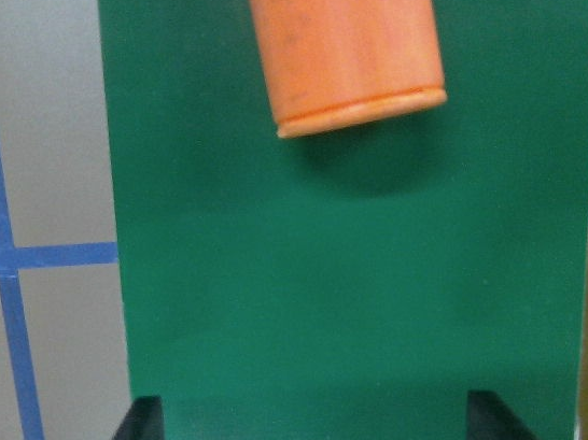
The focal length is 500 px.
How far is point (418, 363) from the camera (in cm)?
16.3
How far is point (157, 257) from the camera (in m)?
0.16
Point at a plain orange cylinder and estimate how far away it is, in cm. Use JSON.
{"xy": [348, 36], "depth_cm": 12.4}
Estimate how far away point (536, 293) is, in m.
0.16
